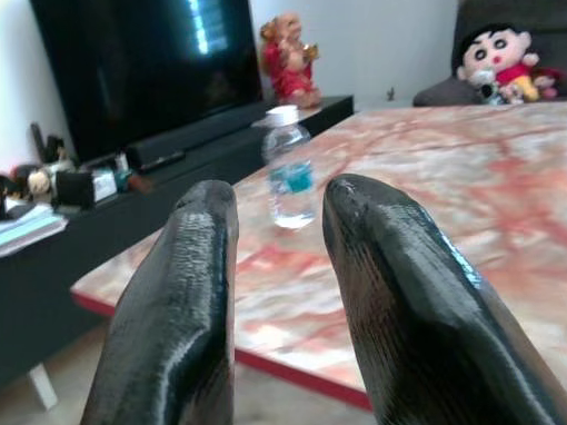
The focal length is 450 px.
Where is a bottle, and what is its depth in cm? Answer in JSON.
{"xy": [291, 190], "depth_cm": 50.8}
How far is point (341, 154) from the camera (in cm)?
77.0
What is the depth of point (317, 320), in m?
0.361
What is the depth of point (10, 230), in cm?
104.3
